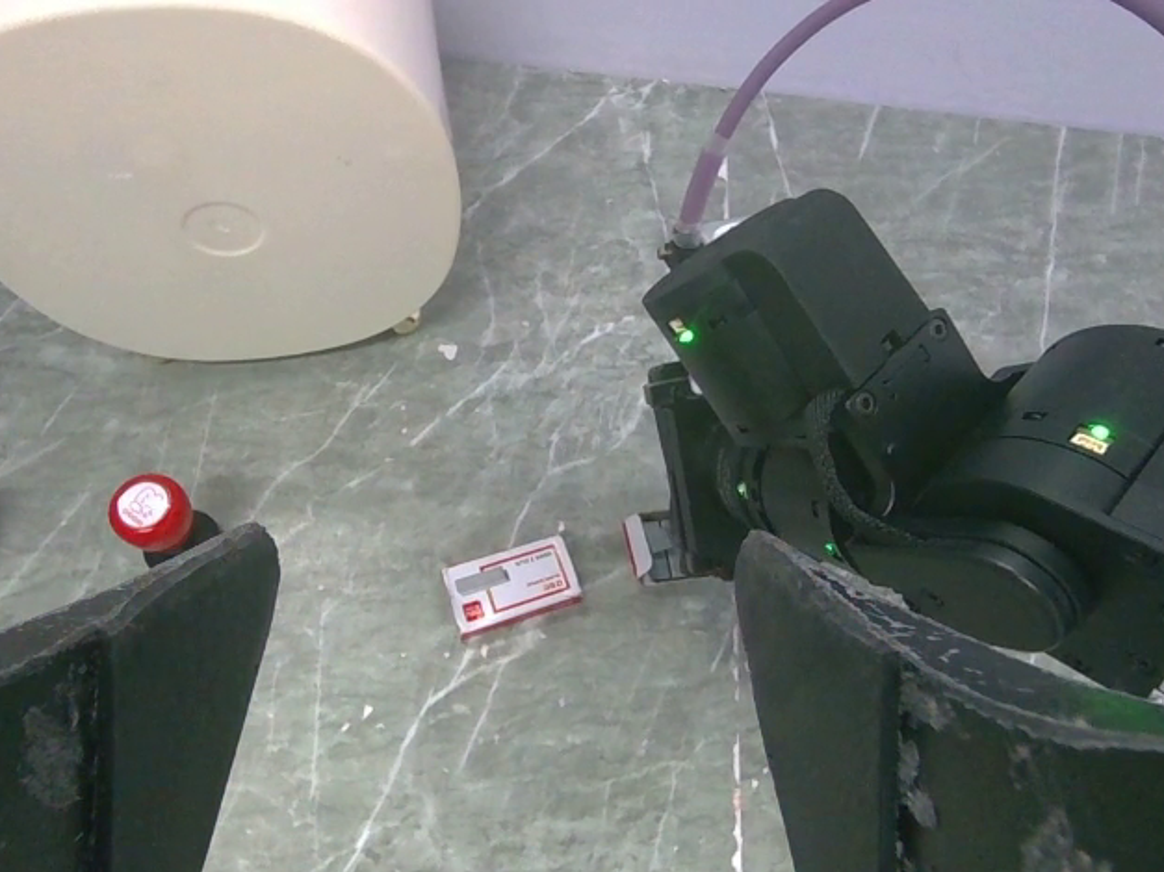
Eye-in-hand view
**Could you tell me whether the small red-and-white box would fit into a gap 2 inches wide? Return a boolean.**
True

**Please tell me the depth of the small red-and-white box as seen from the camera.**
About 16.9 inches

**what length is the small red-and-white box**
About 2.6 inches

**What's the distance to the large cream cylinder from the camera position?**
About 13.3 inches

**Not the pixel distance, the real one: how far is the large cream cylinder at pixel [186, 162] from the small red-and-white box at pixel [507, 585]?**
About 10.0 inches

